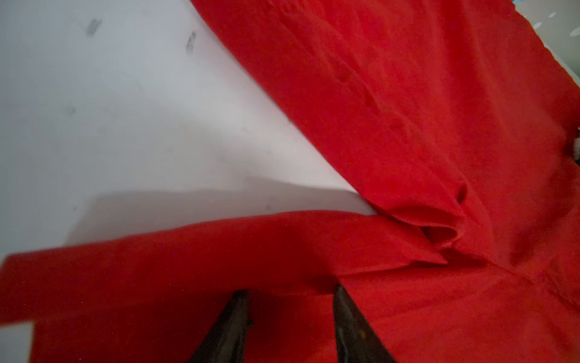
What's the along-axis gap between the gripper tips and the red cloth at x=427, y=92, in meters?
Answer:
approx. 0.12 meters
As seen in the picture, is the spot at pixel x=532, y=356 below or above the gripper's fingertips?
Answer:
below
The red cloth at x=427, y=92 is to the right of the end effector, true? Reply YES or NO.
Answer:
YES
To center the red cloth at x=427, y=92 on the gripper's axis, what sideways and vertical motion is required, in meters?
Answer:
right: 0.12 meters; up: 0.07 meters
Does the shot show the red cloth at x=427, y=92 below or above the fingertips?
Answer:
above
